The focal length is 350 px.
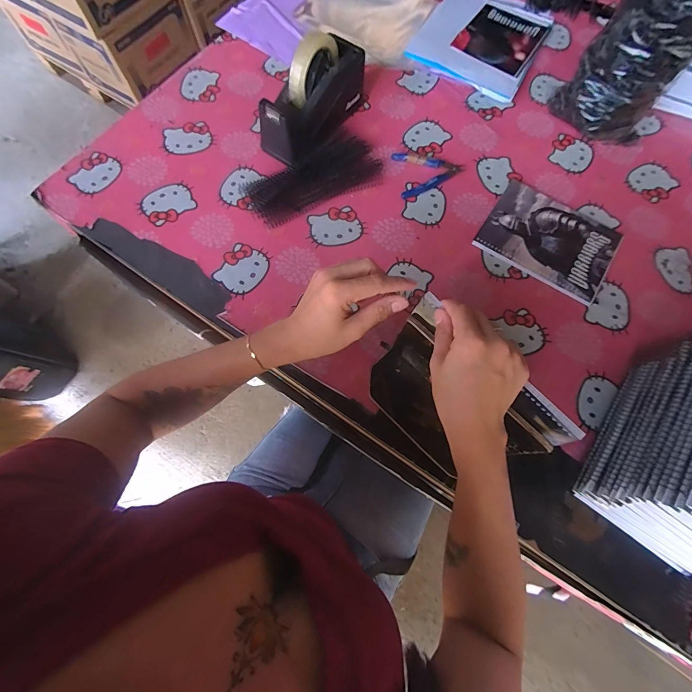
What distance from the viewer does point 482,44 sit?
705mm

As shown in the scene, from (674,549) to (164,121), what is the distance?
99.6cm

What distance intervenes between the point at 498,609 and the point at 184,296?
21.49 inches

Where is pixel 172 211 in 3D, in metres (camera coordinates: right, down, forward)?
(-0.287, -0.222, 0.587)

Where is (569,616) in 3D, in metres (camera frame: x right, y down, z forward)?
(0.774, 0.938, 1.227)

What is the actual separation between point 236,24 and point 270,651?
102.5 cm

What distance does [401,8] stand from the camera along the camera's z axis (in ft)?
2.449

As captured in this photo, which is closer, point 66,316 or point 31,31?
point 66,316

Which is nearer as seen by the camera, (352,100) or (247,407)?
(352,100)

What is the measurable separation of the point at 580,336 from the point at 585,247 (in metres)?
0.157

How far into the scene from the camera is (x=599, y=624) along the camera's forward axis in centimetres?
123.9

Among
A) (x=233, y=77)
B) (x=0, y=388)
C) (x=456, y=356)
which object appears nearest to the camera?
(x=456, y=356)

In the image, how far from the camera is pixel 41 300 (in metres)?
1.513

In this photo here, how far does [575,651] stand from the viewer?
3.978ft

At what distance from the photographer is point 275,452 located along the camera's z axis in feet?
2.195

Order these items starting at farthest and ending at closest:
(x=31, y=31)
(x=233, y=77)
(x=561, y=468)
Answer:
1. (x=31, y=31)
2. (x=233, y=77)
3. (x=561, y=468)

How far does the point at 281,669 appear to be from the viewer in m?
0.209

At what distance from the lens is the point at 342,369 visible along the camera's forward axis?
506mm

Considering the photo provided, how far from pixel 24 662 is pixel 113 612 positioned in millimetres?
36

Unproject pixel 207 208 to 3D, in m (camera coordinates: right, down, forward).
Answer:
(-0.232, -0.230, 0.592)

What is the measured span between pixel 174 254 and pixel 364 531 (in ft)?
1.803

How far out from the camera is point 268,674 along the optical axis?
20.2 centimetres

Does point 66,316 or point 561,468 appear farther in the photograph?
point 66,316
